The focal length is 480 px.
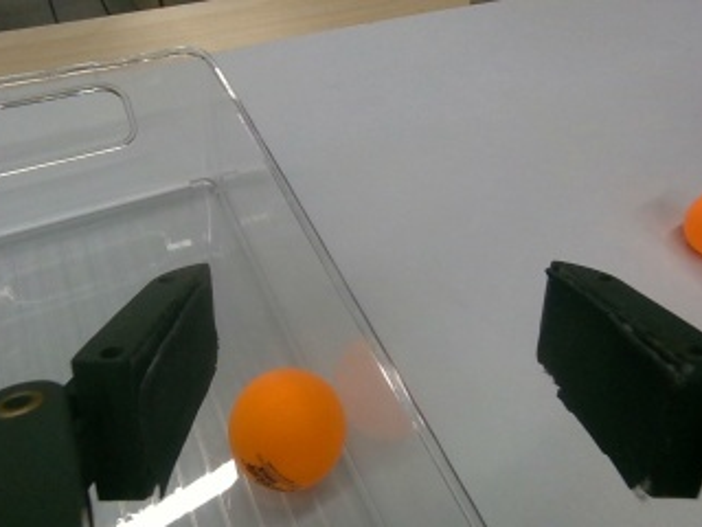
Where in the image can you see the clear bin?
(31,143)

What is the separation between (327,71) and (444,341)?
0.665ft

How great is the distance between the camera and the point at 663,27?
421 millimetres

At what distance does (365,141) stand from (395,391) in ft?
0.648

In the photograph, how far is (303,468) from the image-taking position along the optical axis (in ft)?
0.500

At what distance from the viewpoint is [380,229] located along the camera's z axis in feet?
0.830

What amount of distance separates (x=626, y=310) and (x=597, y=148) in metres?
0.279

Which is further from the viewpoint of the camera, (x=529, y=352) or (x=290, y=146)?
(x=290, y=146)

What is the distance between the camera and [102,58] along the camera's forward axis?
33.4cm

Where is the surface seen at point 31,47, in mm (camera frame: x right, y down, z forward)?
(-229, -155, 330)

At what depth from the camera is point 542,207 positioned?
0.279 metres

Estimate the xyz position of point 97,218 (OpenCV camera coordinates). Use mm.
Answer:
(-126, -22, 231)

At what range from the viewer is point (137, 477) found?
67mm

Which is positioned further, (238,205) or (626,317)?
(238,205)

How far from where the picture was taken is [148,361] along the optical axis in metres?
0.068

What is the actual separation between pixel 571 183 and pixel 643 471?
25.3 centimetres

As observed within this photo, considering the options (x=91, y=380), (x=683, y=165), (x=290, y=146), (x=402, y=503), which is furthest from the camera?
(x=683, y=165)

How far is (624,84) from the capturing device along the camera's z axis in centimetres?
36.4
